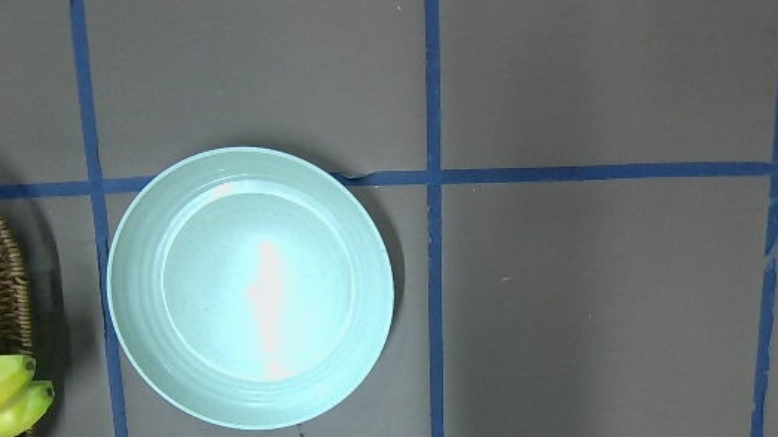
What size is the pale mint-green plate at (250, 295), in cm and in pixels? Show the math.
Real span ≈ 19.6 cm
Edge pixels: (121, 224), (379, 353)
Span in the image = sqrt((379 - 121)^2 + (353 - 224)^2) = 288 px
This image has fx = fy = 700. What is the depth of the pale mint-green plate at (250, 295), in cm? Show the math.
Distance = focal length * real span / span in the image = 700 * 19.6 / 288 = 47.6 cm
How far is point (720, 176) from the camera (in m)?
0.48
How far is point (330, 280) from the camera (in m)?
0.49
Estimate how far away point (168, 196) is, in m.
0.47
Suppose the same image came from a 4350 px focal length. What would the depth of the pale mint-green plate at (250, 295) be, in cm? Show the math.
Distance = focal length * real span / span in the image = 4350 * 19.6 / 288 = 296.0 cm
